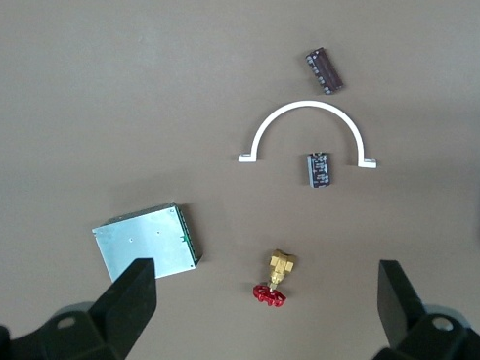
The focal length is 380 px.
Relative to the jaws and in their own frame, the dark electrolytic capacitor near (319,62) is 1.9 in to the right, 5.3 in up and 14.7 in forward.
